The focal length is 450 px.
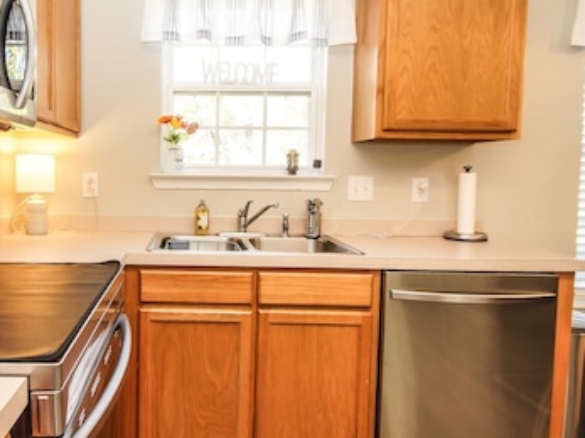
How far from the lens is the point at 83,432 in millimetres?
847

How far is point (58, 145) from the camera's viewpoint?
205 centimetres

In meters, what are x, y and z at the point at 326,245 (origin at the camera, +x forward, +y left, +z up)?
(2.21, -0.13, -0.12)

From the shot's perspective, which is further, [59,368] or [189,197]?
[189,197]

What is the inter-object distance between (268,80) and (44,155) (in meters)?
1.17

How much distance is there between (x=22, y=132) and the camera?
5.79ft

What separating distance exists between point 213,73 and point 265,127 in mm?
384

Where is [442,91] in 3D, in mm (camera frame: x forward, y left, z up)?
(2059, -601, 544)

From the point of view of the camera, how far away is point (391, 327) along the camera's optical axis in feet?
5.91

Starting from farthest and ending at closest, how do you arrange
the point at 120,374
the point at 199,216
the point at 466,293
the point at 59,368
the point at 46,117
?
the point at 199,216
the point at 466,293
the point at 46,117
the point at 120,374
the point at 59,368

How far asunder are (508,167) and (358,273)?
119 centimetres

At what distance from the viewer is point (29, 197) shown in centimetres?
197

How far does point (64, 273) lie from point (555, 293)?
172 cm

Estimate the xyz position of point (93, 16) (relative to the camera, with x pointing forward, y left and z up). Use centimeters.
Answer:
(201, 98, 100)

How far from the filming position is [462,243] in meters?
2.25

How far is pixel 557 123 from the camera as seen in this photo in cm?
255

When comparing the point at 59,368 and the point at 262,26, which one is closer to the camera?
the point at 59,368

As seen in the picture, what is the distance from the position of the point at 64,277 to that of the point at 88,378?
1.36 ft

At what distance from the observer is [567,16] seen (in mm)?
2489

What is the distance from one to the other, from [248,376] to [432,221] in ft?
4.09

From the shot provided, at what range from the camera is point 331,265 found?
1.74m

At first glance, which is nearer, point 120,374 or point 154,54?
point 120,374

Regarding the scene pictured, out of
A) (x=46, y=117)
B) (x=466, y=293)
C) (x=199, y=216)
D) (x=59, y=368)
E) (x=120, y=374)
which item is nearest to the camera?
(x=59, y=368)
